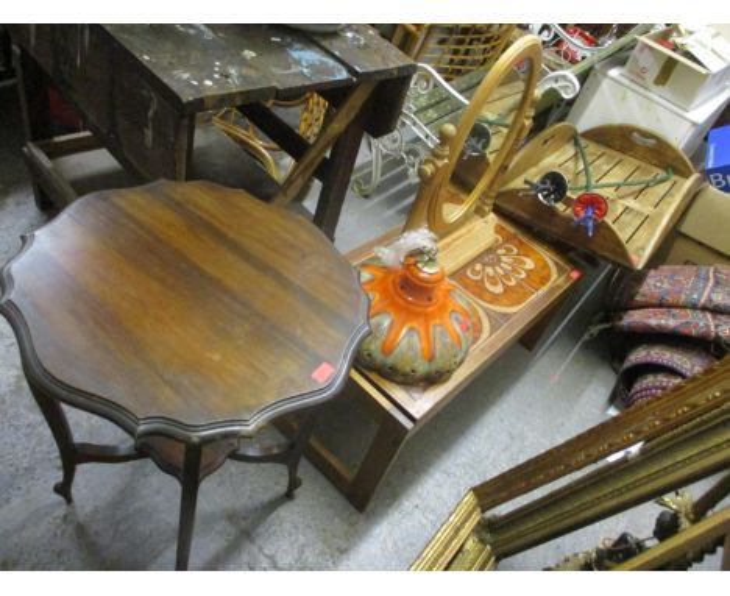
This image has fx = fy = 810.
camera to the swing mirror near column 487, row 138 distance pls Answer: 199.8 cm
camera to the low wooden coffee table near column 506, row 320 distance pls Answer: 178.7 cm
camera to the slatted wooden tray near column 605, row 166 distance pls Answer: 239.2 cm
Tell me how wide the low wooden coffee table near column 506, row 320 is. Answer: 38.5 cm
